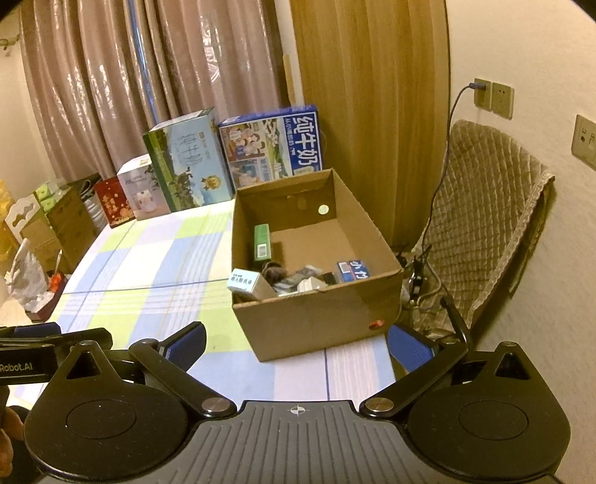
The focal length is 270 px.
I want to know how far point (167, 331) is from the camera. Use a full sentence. From where the picture was taken, point (167, 331) is about 46.6 centimeters away.
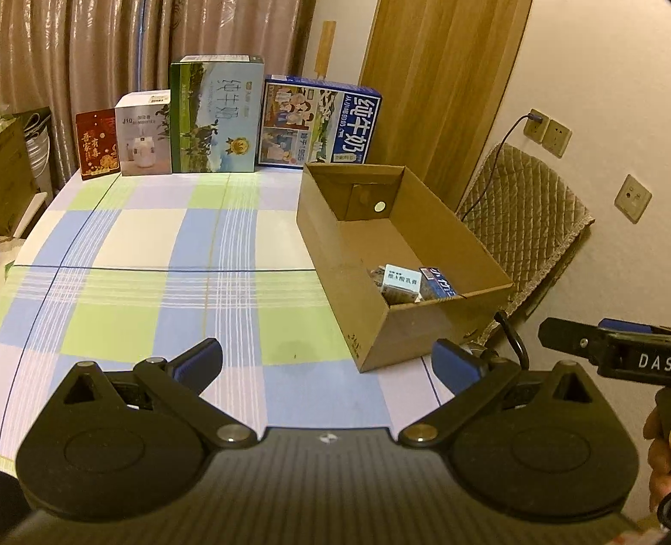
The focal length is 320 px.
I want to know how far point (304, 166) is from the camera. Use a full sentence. From where the picture was taken, point (304, 166) is about 52.5 centimeters away.
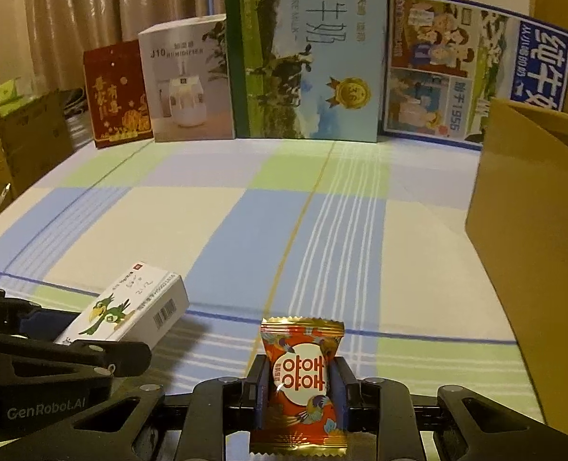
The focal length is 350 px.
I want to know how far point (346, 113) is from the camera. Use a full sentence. From where the picture was taken, point (346, 113) is about 46.4 centimeters away.
